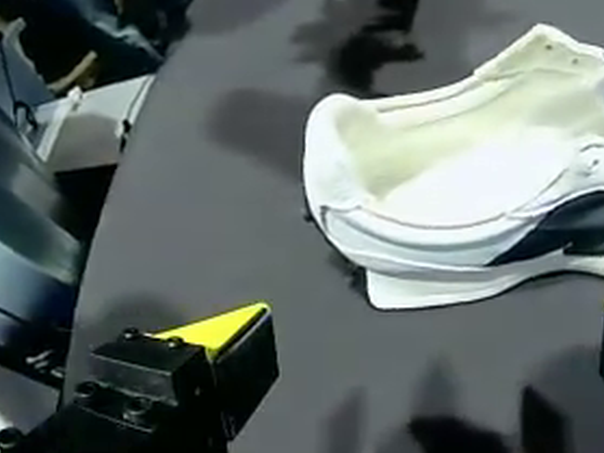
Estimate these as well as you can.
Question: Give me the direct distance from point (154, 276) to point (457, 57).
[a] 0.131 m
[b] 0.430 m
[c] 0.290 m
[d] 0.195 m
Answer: c

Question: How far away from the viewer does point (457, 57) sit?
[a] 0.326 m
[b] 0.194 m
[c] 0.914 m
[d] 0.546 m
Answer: a

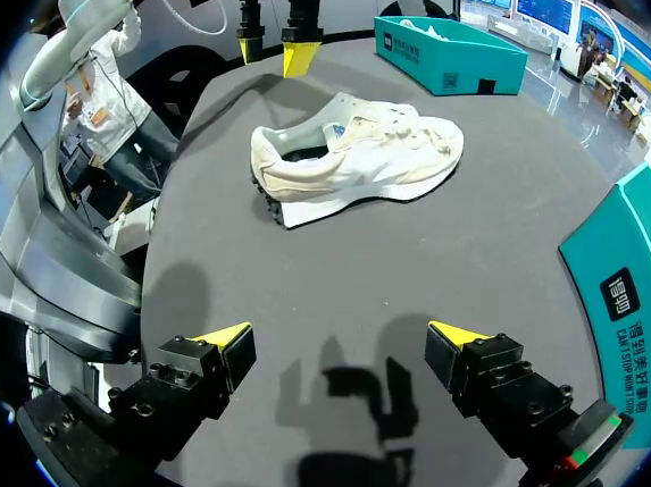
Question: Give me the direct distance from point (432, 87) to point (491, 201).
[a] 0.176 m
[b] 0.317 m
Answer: b

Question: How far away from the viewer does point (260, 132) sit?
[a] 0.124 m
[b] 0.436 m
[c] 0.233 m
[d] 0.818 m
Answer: c

